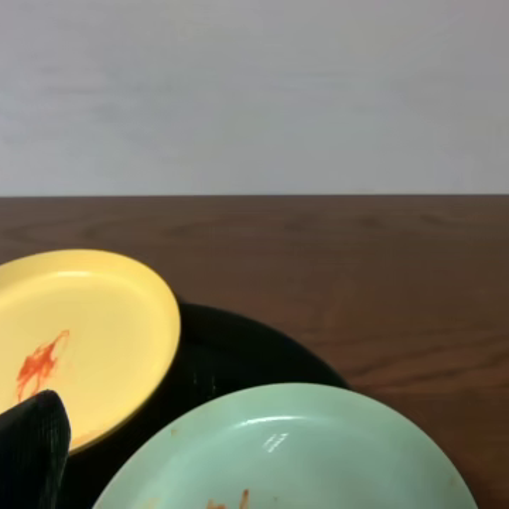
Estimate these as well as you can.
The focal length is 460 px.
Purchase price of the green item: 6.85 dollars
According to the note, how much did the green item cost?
It cost 6.85 dollars.
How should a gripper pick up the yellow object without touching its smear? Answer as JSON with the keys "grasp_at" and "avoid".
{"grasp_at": "a clean part of the rim", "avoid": "the red-orange smear on the inside"}
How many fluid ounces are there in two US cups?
16 fluid ounces
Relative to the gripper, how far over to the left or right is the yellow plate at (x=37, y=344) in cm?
17.7 centimeters to the left
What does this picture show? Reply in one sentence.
A yellow plate and a pale green plate, both with reddish-orange smears, sit on a dark brown wood-grain surface in front of a plain pale wall.
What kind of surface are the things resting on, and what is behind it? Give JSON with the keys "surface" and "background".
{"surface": "dark brown wood-grain surface", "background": "plain pale grey wall"}
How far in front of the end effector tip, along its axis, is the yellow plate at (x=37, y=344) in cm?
19.9 centimeters
